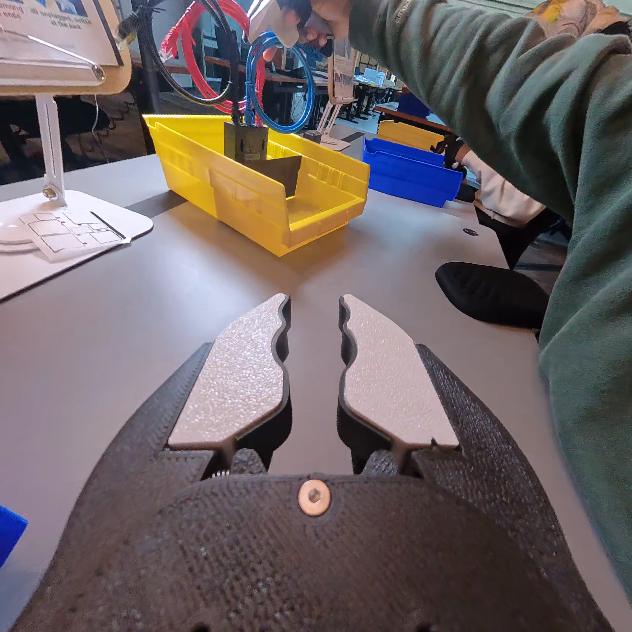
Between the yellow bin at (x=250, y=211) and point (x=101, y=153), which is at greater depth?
Of the yellow bin at (x=250, y=211) and point (x=101, y=153), the one farther from the camera is point (x=101, y=153).

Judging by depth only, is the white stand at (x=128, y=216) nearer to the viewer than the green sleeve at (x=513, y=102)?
no

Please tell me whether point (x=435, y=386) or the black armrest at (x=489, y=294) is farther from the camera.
In terms of distance to the camera, between point (x=435, y=386) and the black armrest at (x=489, y=294) the larger belongs to the black armrest at (x=489, y=294).

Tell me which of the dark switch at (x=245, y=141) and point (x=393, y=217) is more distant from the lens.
From the camera's viewpoint, the farther of the dark switch at (x=245, y=141) and point (x=393, y=217) is point (x=393, y=217).

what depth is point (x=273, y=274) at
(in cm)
Measured from the camera, point (x=273, y=274) is 34.7 cm away.

